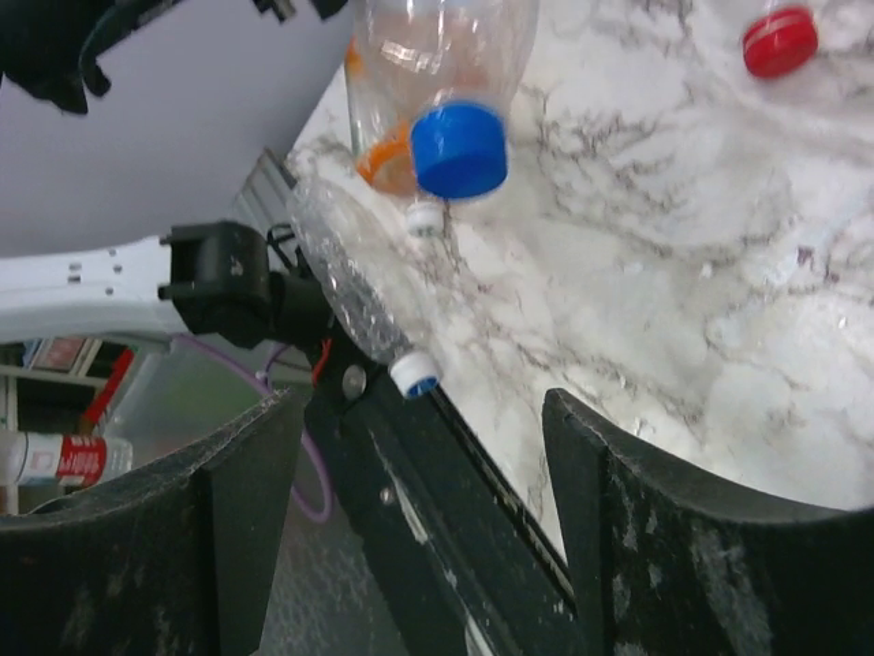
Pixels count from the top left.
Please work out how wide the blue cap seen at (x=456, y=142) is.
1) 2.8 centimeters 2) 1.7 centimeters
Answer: 1
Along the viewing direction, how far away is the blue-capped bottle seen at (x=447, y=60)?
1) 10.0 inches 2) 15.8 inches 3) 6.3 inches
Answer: 3
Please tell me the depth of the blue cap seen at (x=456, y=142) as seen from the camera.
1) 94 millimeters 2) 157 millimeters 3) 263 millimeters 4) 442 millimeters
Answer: 2
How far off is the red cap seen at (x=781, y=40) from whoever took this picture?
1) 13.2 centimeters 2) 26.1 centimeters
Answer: 2
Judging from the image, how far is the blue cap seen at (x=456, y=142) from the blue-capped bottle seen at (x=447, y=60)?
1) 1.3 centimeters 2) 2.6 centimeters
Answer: 2
